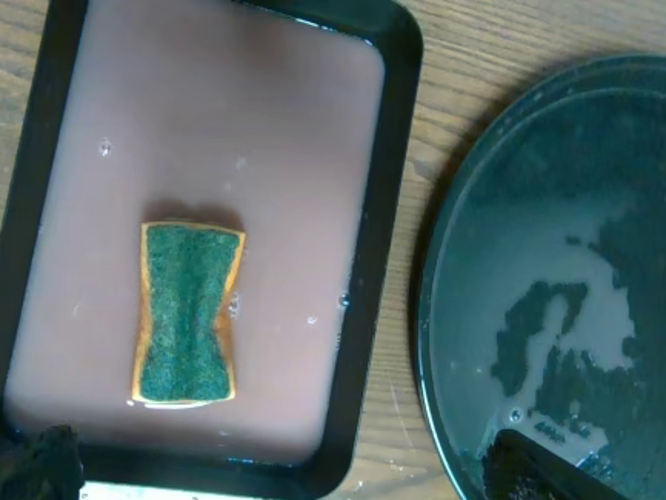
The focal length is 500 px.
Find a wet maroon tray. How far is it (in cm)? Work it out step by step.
Pixel: (65, 216)
Endpoints: (8, 200), (385, 265)
Size in the image = √((385 − 8)² + (265 − 200)²) = 383 px
Physical size ≈ 19.8 cm
Depth = focal length × physical size ÷ size in the image = 500 × 19.8 ÷ 383 = 25.8 cm
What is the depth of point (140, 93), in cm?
26.9
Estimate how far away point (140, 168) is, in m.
0.270
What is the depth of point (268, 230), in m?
0.286
